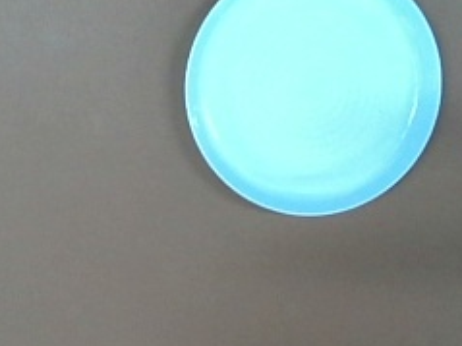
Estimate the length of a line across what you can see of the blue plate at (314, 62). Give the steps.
Actual size ≈ 18.5 cm
Edges: (186, 86), (439, 86)
Size in pixels = 439 − 186 = 253 px
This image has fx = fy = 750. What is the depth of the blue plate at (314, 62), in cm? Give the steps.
Distance = focal length × actual size ÷ size in pixels = 750 × 18.5 ÷ 253 = 54.8 cm
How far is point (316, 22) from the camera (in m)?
0.546
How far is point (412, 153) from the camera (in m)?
0.562
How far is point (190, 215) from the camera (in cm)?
58.7
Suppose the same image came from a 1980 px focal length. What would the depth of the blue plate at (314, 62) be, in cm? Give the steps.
Distance = focal length × actual size ÷ size in pixels = 1980 × 18.5 ÷ 253 = 144.8 cm
